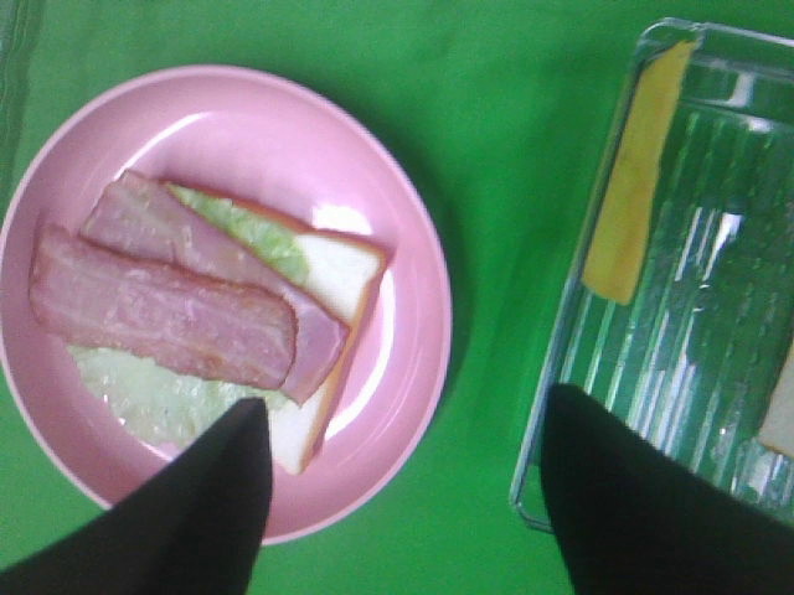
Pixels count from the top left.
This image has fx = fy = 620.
(1) how far left or right do the fingers have to go to be in line with the plate at [238, 130]
In millimeters, please.
Solution: 69 left
(2) wrist view, how much up or down to line the jaws with the plate at [238, 130]? In millimeters, please.
Solution: 32 up
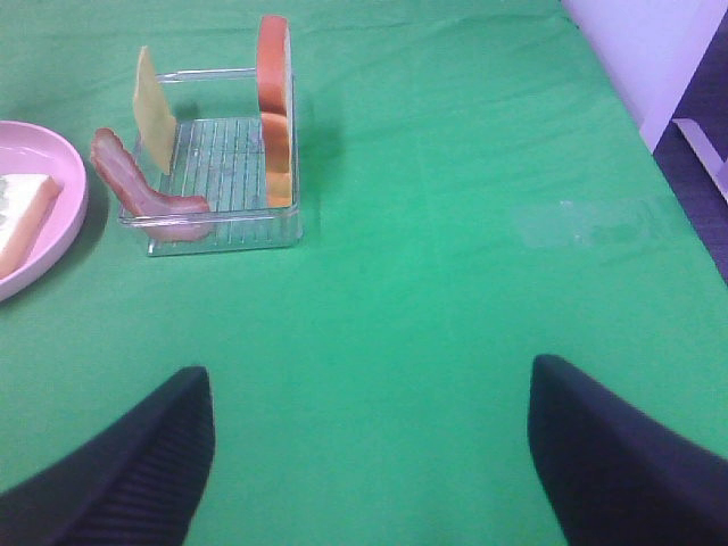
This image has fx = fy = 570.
(3) how far left or right do the fingers have to go to be in line with the cheese slice at [29, 196]
In millimeters, please.
Solution: 263 left
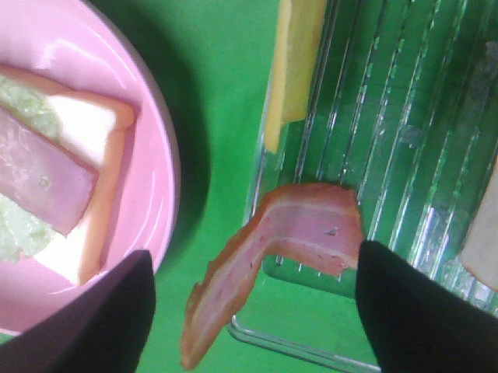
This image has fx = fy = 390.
(4) how far left or right do the fingers have to go to be in line with the plate at [61, 40]
In millimeters, please.
Solution: 100 left
